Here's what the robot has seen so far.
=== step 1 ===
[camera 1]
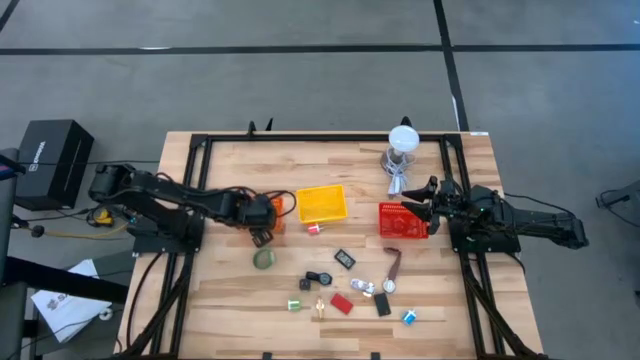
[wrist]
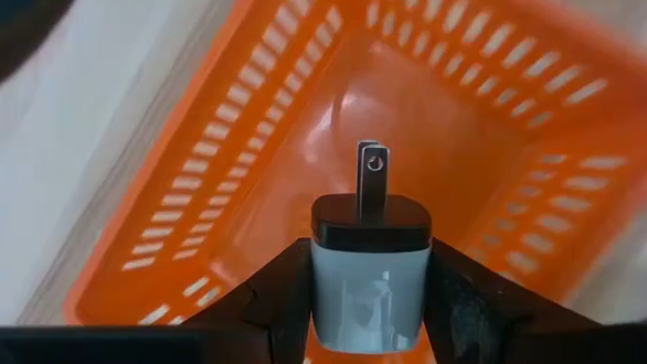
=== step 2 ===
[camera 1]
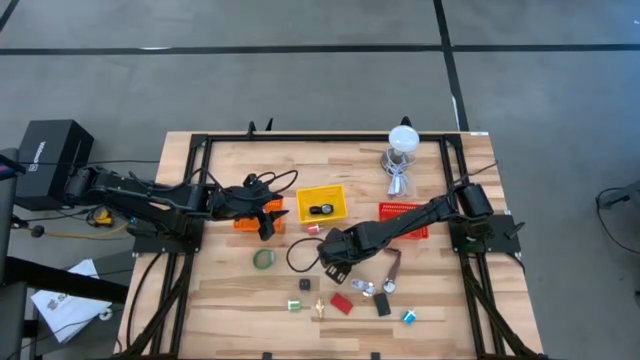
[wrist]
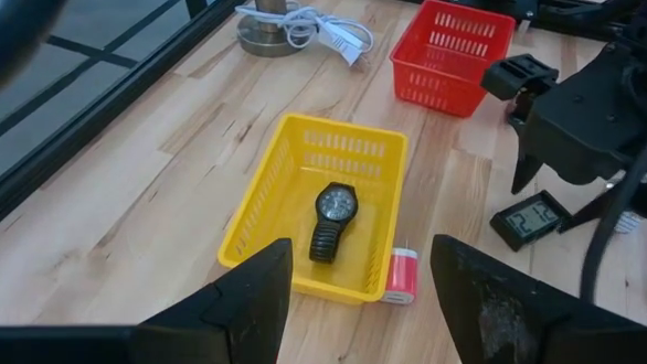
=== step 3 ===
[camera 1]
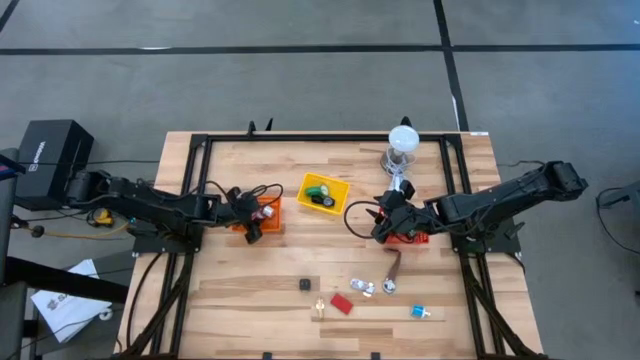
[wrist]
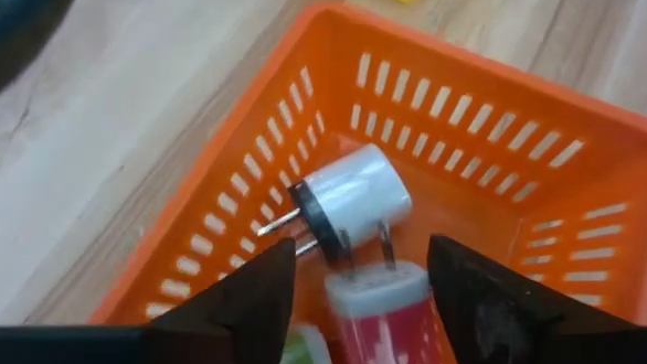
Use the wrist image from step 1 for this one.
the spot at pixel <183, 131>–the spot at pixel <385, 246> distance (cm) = 6.6
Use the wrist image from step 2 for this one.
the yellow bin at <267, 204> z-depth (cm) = 29.9
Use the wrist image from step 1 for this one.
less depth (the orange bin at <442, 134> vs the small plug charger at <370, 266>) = small plug charger
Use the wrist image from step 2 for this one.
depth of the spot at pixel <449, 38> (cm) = 47.2
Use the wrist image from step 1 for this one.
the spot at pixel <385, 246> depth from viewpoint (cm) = 8.2
